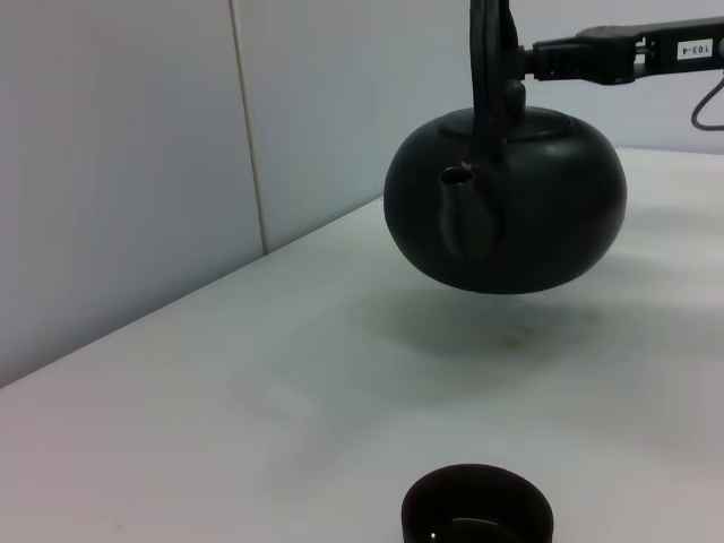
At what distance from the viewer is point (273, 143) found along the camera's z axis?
545 mm

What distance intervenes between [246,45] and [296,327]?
21.5cm

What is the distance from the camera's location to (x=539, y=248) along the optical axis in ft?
1.072

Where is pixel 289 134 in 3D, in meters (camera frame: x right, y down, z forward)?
(-0.053, -0.113, 0.556)

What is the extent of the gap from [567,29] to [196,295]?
1.663ft

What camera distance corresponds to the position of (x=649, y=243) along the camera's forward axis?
510 mm

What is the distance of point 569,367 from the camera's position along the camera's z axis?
36.7cm

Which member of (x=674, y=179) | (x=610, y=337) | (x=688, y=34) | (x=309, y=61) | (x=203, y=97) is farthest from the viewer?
(x=674, y=179)

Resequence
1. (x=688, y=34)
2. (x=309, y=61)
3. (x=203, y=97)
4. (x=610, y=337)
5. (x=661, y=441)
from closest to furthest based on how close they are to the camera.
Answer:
(x=661, y=441) < (x=688, y=34) < (x=610, y=337) < (x=203, y=97) < (x=309, y=61)

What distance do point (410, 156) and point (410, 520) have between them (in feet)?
0.608

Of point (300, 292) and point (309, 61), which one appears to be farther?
point (309, 61)

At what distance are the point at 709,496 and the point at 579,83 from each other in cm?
58.3

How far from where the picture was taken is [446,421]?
333mm

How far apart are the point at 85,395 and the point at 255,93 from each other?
25.5cm

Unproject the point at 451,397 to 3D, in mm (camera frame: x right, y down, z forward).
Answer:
(50, 63, 351)

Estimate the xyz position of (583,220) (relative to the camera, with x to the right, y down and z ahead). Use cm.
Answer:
(10.9, -2.6, 32.9)

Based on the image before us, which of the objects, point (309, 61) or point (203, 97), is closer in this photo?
point (203, 97)

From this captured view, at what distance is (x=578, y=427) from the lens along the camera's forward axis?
12.60 inches

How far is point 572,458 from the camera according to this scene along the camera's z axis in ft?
0.986

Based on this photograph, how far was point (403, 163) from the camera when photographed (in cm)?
35.7

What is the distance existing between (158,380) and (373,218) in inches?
11.08

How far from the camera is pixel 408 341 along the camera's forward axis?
40.8 centimetres

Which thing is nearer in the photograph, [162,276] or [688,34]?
[688,34]
